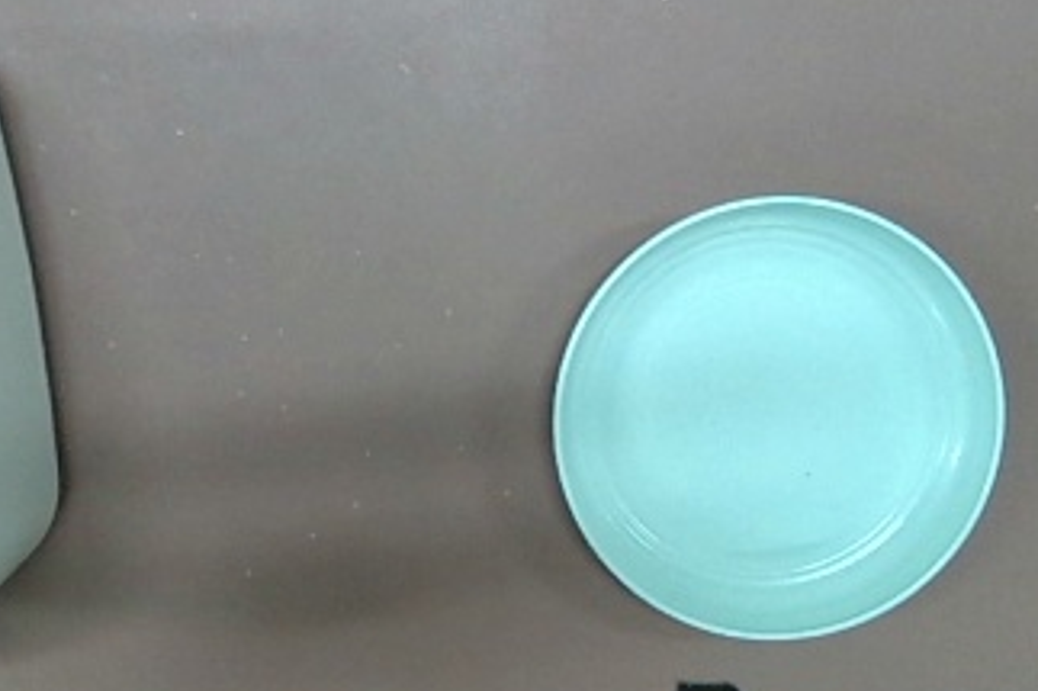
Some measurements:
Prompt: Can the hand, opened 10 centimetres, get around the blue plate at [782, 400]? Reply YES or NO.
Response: NO

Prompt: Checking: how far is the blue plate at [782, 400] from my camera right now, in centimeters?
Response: 56 centimetres

